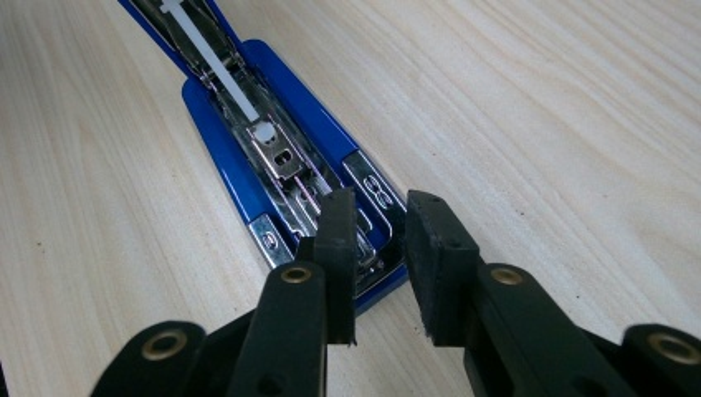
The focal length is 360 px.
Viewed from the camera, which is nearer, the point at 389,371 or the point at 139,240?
the point at 389,371

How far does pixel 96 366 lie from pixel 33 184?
9.8cm

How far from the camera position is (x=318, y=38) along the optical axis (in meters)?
0.183

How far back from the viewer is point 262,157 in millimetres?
145

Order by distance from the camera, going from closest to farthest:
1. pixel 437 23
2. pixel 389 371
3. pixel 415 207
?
pixel 415 207 < pixel 389 371 < pixel 437 23

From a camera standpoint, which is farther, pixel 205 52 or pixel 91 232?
pixel 91 232

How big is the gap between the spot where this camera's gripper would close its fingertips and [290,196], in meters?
0.044

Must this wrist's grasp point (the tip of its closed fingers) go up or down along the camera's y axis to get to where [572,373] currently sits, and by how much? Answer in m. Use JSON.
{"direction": "down", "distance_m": 0.017}

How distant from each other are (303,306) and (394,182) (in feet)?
0.351

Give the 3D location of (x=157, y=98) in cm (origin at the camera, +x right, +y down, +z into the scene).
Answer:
(-9.9, -5.1, 18.4)

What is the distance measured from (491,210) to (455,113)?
0.154ft

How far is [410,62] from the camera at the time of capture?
0.563ft

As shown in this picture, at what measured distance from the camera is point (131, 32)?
202 millimetres

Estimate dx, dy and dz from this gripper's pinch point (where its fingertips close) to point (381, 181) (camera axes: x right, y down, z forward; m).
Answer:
(0.003, -0.013, 0.024)

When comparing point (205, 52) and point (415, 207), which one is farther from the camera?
point (205, 52)

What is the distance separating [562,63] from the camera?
161 mm

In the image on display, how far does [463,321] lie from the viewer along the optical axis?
7.7cm

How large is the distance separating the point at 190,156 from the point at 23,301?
0.314 ft

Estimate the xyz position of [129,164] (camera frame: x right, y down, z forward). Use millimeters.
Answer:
(-107, -16, 173)

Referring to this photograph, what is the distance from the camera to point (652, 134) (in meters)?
0.145

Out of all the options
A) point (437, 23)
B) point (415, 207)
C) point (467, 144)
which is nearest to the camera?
point (415, 207)

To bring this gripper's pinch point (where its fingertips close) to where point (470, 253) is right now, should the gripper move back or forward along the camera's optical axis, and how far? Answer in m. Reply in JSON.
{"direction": "back", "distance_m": 0.039}

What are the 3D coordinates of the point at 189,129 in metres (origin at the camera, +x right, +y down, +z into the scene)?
(-0.079, -0.033, 0.175)

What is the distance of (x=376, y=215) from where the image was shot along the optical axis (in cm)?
12.1

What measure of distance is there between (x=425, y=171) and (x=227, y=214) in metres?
0.088

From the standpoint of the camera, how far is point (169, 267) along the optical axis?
0.505 feet
